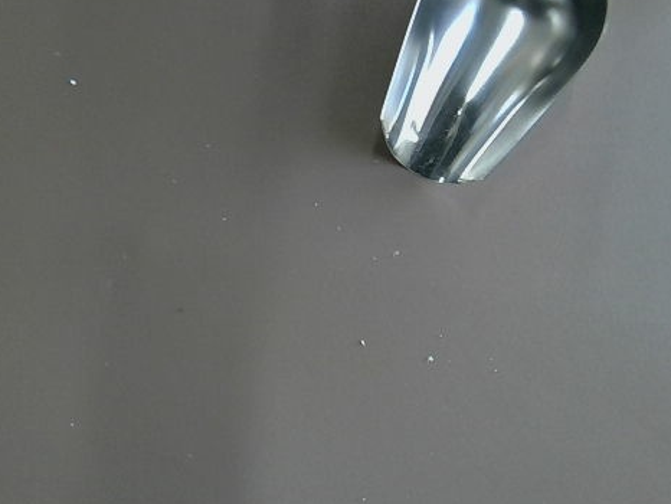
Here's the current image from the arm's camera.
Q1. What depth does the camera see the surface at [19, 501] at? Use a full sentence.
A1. The depth of the surface at [19, 501] is 38.0 centimetres.

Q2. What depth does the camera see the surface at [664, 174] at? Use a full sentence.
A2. The depth of the surface at [664, 174] is 39.4 centimetres.

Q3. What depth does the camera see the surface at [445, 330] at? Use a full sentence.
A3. The depth of the surface at [445, 330] is 38.9 centimetres.

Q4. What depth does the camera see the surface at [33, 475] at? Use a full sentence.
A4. The depth of the surface at [33, 475] is 38.0 centimetres.

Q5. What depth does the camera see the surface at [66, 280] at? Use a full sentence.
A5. The depth of the surface at [66, 280] is 38.1 centimetres.

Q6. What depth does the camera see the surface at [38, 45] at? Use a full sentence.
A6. The depth of the surface at [38, 45] is 38.2 centimetres.

